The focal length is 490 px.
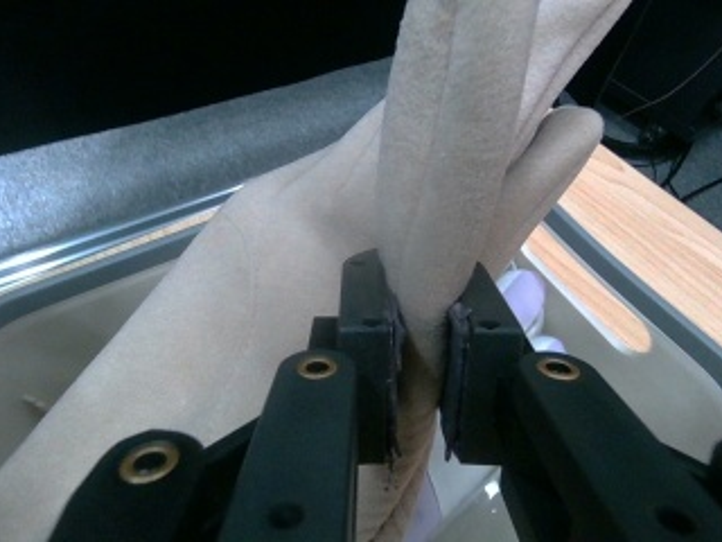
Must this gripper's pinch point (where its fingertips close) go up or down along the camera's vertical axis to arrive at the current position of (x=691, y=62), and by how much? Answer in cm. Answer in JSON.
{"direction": "up", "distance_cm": 50.4}

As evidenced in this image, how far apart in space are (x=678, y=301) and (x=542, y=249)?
12.8 cm

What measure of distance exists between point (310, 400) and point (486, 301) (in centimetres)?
3.6

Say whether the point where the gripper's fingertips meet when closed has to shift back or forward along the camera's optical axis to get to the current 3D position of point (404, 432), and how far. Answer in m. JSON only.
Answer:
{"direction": "back", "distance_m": 0.019}

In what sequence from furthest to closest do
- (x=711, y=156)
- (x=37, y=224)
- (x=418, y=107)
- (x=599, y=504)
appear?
(x=711, y=156), (x=37, y=224), (x=418, y=107), (x=599, y=504)

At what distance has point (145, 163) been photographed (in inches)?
44.61

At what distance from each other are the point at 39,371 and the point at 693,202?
1.50 metres

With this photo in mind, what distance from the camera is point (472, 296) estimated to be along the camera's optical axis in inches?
3.36

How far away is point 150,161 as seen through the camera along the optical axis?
113.8cm

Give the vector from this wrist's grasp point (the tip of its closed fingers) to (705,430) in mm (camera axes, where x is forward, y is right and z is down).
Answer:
(88, 133, 59)

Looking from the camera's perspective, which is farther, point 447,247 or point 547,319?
point 547,319

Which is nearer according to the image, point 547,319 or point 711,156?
point 547,319

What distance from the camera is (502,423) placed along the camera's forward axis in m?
0.08

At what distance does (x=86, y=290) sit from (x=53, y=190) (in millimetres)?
1047

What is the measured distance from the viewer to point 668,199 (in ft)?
1.24

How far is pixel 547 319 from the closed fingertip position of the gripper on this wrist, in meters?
0.17

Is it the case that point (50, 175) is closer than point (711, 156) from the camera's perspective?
Yes

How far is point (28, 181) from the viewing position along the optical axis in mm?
1076

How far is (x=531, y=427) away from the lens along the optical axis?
6.5 cm

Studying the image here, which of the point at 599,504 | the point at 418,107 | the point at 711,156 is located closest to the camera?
the point at 599,504

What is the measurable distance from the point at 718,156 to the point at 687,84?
345 mm

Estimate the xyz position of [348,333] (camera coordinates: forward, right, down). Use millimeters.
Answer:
(77, -2, 10)

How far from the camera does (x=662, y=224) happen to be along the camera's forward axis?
360mm

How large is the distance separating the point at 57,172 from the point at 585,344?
47.15 inches

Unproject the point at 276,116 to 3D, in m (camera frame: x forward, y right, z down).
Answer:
(1.273, -0.220, -0.402)

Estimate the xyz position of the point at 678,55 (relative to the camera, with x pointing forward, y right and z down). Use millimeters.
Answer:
(1168, 761, -517)

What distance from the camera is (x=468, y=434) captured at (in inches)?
3.20
